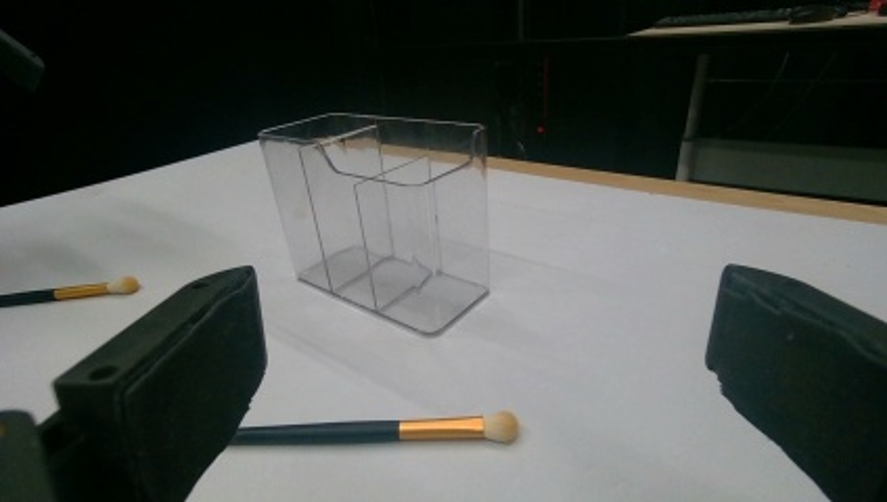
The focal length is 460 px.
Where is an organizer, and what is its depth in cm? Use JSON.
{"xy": [367, 218], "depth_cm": 23.3}
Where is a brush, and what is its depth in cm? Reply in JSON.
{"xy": [494, 427], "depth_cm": 18.0}
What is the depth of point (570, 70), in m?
1.90
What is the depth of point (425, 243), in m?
0.22
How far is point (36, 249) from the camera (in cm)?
39.9
